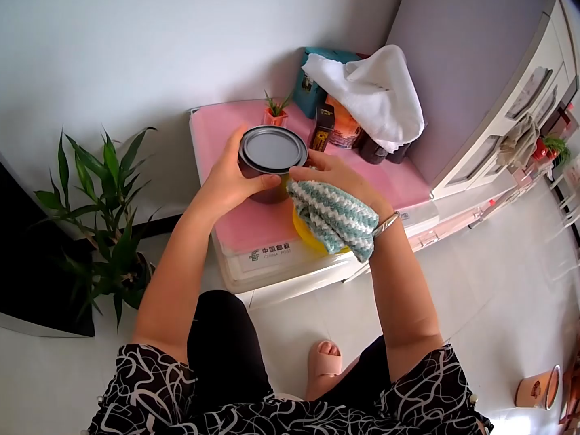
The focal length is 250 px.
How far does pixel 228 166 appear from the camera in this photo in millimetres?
299

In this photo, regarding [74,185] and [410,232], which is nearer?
[74,185]

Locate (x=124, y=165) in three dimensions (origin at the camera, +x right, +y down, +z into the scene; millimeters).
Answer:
(-325, -107, 406)

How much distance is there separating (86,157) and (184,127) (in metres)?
0.221

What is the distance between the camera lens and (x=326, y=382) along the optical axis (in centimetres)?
60.4

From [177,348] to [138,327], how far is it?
0.057 m

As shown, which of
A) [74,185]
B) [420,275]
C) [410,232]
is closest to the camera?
[420,275]

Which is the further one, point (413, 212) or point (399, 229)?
point (413, 212)

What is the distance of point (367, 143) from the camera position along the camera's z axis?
1.521 feet

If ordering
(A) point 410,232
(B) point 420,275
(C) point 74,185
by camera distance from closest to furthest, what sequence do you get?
(B) point 420,275
(C) point 74,185
(A) point 410,232

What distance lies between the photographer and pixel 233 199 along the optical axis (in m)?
0.302

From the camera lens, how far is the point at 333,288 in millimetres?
835

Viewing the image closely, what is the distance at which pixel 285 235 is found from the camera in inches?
14.08

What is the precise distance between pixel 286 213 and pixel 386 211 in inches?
6.07

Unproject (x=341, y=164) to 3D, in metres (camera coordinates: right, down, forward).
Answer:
(0.063, -0.064, 0.294)

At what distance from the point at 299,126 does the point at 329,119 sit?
137 mm

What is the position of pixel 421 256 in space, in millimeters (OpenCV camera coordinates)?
(631, 181, 1056)

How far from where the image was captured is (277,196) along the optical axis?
14.74 inches

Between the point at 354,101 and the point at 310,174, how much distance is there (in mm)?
185

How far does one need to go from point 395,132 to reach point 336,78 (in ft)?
0.458

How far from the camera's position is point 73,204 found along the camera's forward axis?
31.5 cm

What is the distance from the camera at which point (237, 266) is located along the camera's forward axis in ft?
1.052

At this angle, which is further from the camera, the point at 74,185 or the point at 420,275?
the point at 74,185
